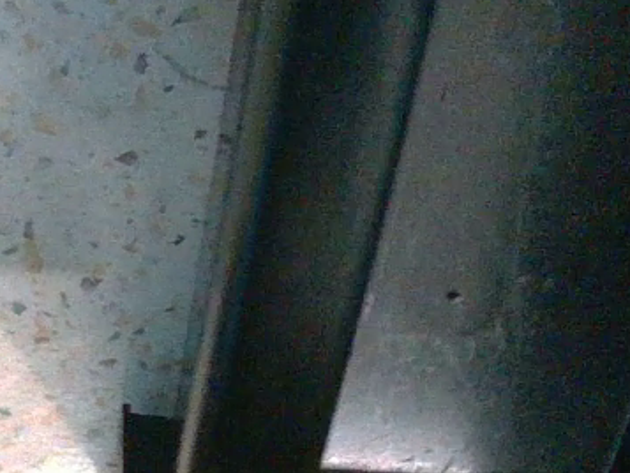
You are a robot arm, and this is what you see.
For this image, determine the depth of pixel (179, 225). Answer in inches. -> approx. 4.8 in
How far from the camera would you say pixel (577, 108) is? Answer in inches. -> approx. 5.2 in
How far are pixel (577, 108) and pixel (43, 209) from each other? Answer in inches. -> approx. 3.8 in
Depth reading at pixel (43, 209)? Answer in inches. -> approx. 4.5 in
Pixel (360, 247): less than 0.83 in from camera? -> no
